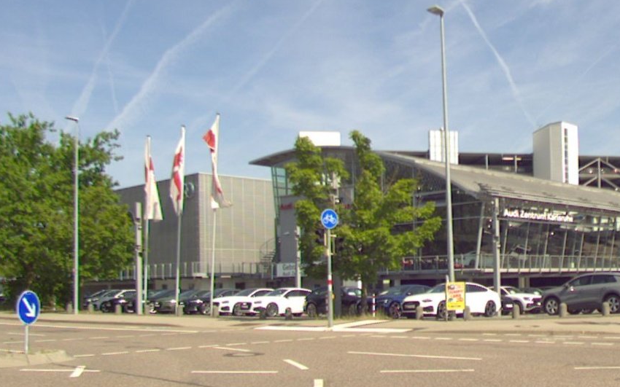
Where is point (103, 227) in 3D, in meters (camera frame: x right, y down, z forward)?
(-11.58, 2.03, 44.57)

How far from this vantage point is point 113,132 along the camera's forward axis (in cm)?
5266

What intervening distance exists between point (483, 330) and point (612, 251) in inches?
1599

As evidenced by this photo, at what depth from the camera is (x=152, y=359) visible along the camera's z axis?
1459 cm

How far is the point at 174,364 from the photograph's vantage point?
517 inches

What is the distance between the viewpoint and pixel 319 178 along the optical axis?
27021 mm

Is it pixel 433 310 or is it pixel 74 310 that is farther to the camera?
pixel 74 310

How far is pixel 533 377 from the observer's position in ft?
32.2

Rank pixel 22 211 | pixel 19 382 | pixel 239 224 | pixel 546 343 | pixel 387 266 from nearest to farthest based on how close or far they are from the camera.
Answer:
1. pixel 19 382
2. pixel 546 343
3. pixel 387 266
4. pixel 22 211
5. pixel 239 224

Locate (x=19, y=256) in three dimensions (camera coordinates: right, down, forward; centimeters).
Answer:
(-1725, 384, 4776)

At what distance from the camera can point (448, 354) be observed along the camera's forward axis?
545 inches

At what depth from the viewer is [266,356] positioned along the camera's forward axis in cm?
1468

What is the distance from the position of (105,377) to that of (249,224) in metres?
61.7

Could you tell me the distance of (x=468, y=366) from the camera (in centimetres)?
1152

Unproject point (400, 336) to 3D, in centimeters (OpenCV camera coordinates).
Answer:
(248, 384, 1988)

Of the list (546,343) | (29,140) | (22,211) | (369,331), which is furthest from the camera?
(29,140)

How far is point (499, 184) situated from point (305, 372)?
138 ft

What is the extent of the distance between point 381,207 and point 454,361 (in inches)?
610

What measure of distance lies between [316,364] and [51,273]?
115 feet

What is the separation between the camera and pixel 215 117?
33.9 meters

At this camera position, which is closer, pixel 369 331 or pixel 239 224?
pixel 369 331

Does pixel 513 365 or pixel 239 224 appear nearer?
pixel 513 365

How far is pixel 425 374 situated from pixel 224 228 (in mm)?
61778
